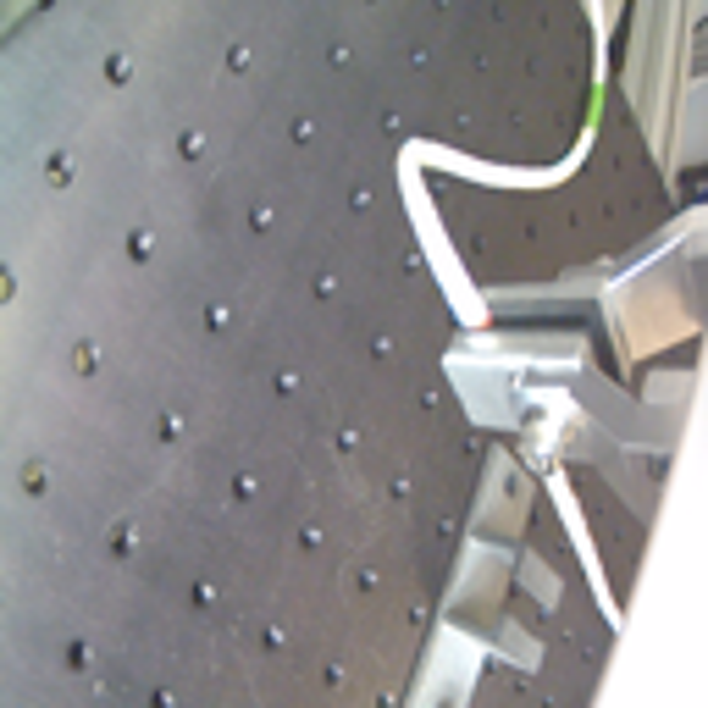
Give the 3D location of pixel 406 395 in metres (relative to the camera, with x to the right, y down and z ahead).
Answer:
(0.018, 0.009, 0.192)

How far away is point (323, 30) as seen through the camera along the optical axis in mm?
175

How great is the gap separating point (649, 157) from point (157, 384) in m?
0.293

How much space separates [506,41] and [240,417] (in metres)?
0.163

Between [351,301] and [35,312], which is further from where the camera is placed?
[351,301]

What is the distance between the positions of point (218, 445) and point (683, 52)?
1.549 feet

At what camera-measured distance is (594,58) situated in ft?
0.886

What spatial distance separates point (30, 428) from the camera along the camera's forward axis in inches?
4.91

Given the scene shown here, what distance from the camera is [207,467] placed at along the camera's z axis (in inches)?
5.96

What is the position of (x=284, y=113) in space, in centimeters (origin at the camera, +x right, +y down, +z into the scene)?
(-1.9, -5.4, 16.7)

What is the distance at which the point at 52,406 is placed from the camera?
0.128 m

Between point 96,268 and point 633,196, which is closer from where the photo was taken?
point 96,268

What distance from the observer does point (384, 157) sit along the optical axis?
188 millimetres

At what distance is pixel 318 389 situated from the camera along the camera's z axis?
172 mm

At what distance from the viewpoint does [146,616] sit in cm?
14.0

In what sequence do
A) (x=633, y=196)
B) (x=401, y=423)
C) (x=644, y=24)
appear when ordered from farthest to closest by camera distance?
(x=644, y=24) → (x=633, y=196) → (x=401, y=423)

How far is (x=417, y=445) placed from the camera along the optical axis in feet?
0.639

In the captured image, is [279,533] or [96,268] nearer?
[96,268]

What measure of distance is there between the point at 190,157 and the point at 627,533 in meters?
0.254

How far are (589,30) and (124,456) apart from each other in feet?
0.871

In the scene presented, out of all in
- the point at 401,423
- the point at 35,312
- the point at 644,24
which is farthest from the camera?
the point at 644,24

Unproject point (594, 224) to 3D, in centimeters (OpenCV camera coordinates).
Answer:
(11.7, -4.9, 26.5)
